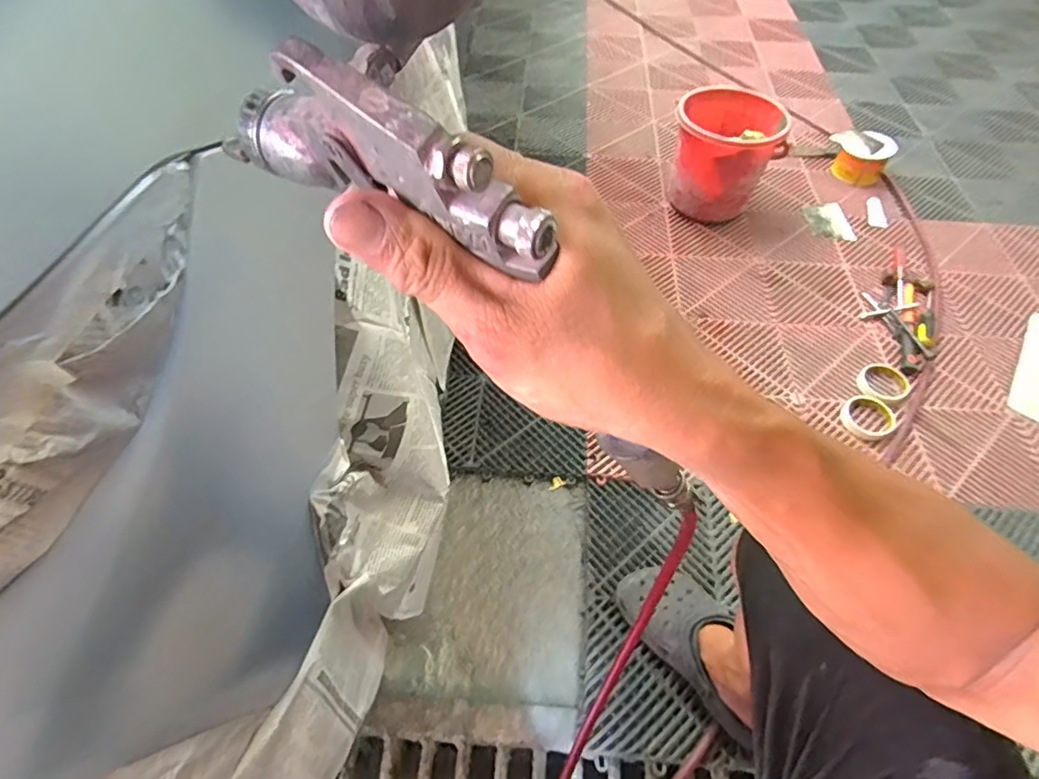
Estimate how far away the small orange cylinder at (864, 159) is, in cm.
150.0
